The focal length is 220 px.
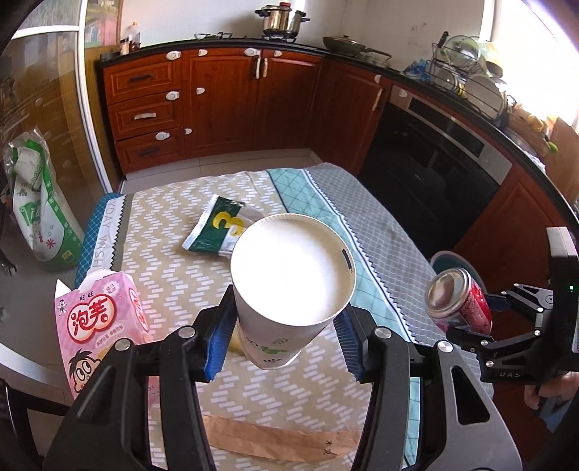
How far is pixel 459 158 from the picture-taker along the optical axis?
1.777 feet

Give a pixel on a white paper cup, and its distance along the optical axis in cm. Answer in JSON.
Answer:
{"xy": [289, 279], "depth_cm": 8.9}

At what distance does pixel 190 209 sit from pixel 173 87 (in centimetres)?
90.8

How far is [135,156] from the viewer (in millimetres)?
982

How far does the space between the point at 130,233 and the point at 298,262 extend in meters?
0.322

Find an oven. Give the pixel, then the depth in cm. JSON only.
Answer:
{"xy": [434, 159], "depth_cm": 64.2}

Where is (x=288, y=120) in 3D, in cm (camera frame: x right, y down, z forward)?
(3.3, -69.8, 121.7)

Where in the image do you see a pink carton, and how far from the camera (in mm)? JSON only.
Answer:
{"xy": [101, 319], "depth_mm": 163}

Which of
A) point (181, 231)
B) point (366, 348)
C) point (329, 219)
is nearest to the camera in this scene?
point (366, 348)

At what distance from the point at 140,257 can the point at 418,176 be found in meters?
0.910

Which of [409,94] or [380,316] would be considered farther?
[409,94]

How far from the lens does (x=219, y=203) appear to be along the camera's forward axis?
0.323 metres

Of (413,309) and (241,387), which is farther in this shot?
(413,309)

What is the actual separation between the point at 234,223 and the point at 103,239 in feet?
0.747

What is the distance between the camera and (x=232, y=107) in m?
1.032

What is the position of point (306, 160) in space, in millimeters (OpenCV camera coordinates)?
(158, -493, 1402)

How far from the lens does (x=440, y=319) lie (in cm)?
15.1

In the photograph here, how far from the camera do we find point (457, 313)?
0.454ft

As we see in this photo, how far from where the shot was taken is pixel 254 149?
129.5 cm

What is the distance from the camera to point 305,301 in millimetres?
83
